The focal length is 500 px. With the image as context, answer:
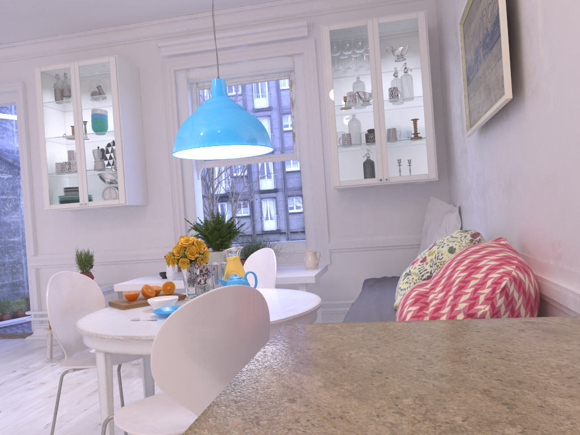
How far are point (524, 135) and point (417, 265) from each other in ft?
2.79

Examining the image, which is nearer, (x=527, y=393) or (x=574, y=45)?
(x=527, y=393)

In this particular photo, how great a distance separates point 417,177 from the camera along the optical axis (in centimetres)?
389

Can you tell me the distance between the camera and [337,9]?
4.38 meters

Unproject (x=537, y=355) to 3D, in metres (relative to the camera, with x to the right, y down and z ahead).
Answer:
(0.30, 0.17, 0.62)

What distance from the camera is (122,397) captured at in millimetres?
2136

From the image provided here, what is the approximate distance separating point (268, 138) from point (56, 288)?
1.30 metres

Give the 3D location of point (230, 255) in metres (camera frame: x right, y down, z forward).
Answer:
(-0.30, 0.20, 2.57)

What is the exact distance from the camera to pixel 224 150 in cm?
305

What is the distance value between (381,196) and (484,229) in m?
1.64

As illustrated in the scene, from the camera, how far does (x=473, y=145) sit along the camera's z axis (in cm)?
290

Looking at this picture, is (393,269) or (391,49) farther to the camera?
(393,269)

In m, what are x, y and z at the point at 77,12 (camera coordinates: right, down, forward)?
(-1.84, -1.78, 4.36)

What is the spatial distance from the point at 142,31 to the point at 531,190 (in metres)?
4.05

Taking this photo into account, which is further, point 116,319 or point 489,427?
point 116,319

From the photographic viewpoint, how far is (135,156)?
4.59 m

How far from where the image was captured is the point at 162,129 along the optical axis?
15.5 ft

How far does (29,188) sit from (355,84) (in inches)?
131

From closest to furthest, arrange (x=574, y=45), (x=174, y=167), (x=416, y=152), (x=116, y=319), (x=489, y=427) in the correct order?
(x=489, y=427), (x=574, y=45), (x=116, y=319), (x=416, y=152), (x=174, y=167)

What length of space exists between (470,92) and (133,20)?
336 cm

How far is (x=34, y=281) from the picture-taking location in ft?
16.4

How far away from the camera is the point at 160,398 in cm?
174

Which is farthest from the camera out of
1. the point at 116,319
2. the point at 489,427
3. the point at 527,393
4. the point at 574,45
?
the point at 116,319
